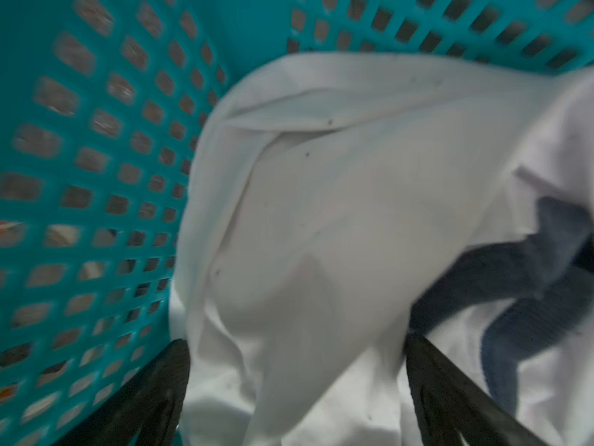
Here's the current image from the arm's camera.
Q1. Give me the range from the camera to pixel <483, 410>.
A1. approximately 5.8 cm

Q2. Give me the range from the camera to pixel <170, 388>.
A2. approximately 8.4 cm

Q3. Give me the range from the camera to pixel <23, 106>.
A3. approximately 6.1 cm

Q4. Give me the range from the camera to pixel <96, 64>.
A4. approximately 7.2 cm

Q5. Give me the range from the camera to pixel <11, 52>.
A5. approximately 5.5 cm

